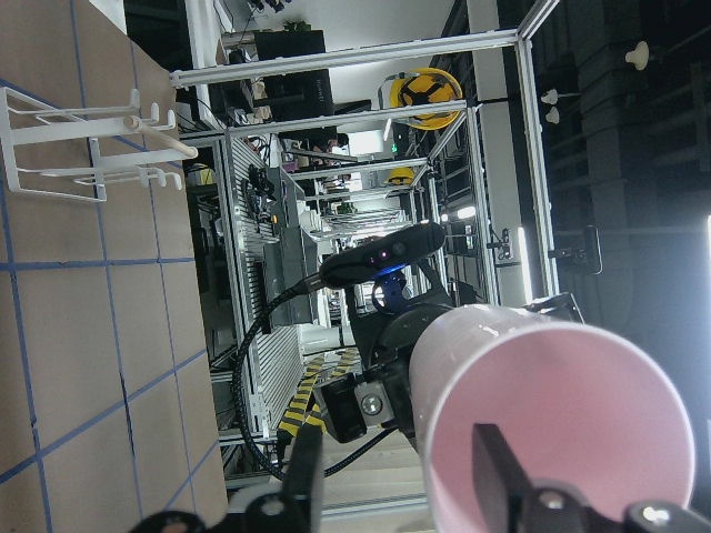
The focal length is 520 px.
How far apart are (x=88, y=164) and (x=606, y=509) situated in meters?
0.901

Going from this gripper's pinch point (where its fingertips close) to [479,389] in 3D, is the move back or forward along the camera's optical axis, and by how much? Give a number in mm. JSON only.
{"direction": "forward", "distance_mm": 49}

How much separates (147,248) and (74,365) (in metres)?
0.360

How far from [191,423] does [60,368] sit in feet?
1.705

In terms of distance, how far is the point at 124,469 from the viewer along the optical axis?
85.9 cm

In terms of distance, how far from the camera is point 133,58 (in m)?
1.104

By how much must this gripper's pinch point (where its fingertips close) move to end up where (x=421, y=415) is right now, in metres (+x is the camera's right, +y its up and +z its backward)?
(0.009, 0.008, -0.013)

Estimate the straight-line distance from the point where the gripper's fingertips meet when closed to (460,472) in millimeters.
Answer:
59

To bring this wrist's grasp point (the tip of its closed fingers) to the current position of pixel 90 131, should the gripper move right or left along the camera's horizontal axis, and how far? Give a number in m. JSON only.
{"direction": "left", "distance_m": 0.352}

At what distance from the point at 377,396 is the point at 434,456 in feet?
0.164

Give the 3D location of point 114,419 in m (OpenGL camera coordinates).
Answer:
(-0.400, -0.247, -0.845)

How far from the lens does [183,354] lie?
118.9 centimetres

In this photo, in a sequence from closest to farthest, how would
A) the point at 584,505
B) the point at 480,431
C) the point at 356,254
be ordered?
1. the point at 584,505
2. the point at 480,431
3. the point at 356,254

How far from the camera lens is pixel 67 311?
747 mm

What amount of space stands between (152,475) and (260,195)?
151.0 cm

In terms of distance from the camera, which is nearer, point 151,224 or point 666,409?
point 666,409

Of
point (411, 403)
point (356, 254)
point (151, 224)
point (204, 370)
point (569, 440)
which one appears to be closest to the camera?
point (569, 440)

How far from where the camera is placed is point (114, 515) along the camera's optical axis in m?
0.810

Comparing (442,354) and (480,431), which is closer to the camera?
(480,431)

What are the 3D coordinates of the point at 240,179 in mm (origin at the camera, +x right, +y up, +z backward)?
(-472, 357, -2059)

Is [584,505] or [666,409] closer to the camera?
[584,505]

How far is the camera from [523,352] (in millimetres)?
198

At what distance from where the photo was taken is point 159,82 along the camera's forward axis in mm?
1242

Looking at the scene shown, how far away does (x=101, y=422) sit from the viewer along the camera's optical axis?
0.804 metres

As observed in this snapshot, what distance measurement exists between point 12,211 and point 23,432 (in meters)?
0.276

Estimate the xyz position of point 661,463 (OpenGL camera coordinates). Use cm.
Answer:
(10.8, -7.0, -18.3)

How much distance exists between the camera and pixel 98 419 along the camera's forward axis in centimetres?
79.5
